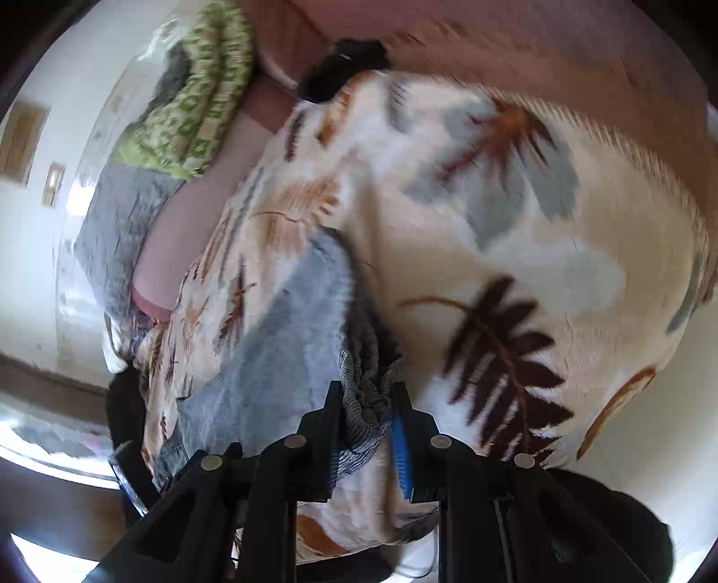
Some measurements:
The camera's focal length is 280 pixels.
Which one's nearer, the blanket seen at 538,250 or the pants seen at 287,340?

That's the blanket.

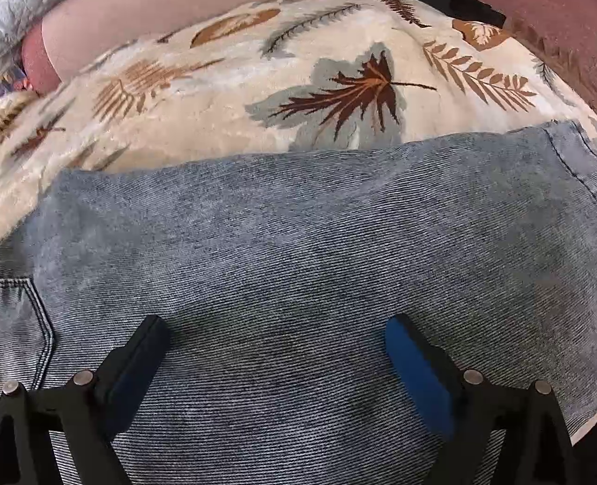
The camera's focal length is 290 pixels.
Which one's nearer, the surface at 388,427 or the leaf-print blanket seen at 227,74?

That's the surface at 388,427.

